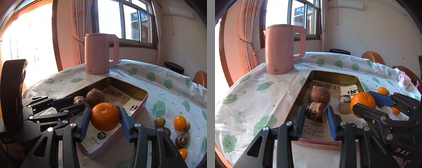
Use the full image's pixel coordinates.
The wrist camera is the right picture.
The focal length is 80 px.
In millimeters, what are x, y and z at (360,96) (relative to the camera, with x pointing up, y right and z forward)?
(-13, 68, 108)

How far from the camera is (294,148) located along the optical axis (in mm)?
101

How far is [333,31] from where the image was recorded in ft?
6.417

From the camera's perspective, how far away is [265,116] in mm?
145

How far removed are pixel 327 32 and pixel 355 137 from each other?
270.8cm

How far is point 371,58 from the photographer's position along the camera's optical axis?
1.134m

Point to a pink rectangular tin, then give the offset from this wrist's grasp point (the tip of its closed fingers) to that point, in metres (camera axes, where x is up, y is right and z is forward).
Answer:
(297, 97), offset (0.017, -0.034, 0.013)

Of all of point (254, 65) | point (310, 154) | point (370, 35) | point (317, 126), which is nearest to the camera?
point (310, 154)

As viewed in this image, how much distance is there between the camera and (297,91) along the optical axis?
225 mm

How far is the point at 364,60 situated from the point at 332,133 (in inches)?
18.24

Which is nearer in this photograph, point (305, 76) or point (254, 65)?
point (305, 76)

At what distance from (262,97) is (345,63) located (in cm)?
39.7

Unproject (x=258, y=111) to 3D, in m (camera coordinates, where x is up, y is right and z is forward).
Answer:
(-0.057, -0.145, 0.153)

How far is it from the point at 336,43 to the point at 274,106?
101.06 inches

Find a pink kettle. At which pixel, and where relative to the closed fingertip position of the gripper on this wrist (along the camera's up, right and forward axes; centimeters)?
(282, 49), offset (19.3, -13.5, 13.8)

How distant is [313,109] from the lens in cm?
11.7

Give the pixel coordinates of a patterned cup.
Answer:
[404,83]

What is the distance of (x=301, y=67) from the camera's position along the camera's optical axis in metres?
0.365

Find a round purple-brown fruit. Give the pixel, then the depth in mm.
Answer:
(319,95), 151 mm

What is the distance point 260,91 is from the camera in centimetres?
21.0
